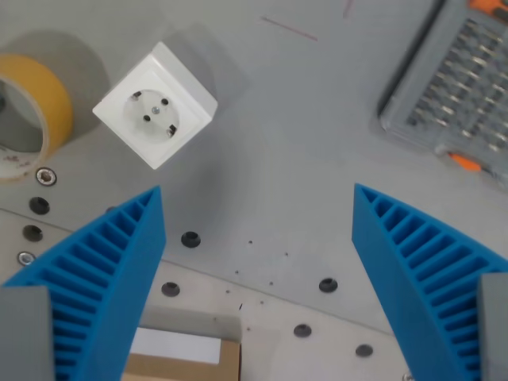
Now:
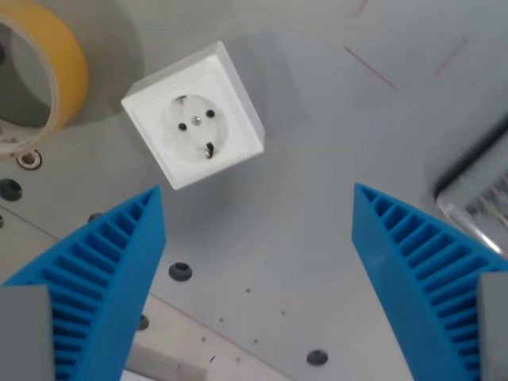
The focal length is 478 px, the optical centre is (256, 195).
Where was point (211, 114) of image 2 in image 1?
[166, 102]
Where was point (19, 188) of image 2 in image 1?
[47, 203]
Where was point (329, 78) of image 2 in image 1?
[256, 45]
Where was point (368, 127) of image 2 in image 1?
[303, 77]
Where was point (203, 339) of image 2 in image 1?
[227, 291]
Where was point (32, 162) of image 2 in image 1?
[49, 179]
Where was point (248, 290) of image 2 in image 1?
[250, 242]
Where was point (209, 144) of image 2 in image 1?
[171, 126]
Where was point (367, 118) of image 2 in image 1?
[299, 70]
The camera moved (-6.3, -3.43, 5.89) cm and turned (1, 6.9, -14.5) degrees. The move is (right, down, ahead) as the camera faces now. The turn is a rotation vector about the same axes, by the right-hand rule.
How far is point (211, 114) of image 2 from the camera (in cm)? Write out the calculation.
In image 1: (166, 102)
Lens distortion: small
Corrected for the turn = (166, 102) rotated by (-1, -6.9, 14.5) degrees = (132, 81)
Disparity in x = 132 − 211 = -79 px
Pixels from centre = 132 − 256 = -124 px
Depth = (focal length × move right − pixels from centre × move ahead) / disparity = (478 × (-6.3) − (-124) × 5.89) / (-79) = (-3011.4 − (-730.36)) / (-79) = -2281.04 / (-79) = 28.9 cm
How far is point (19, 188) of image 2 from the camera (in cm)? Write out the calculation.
In image 1: (47, 203)
Lens distortion: small
Corrected for the turn = (47, 203) rotated by (-1, -6.9, 14.5) degrees = (-21, 149)
Disparity in x = -21 − 19 = -40 px
Pixels from centre = -21 − 256 = -277 px
Depth = (focal length × move right − pixels from centre × move ahead) / disparity = (478 × (-6.3) − (-277) × 5.89) / (-40) = (-3011.4 − (-1631.53)) / (-40) = -1379.87 / (-40) = 34.5 cm
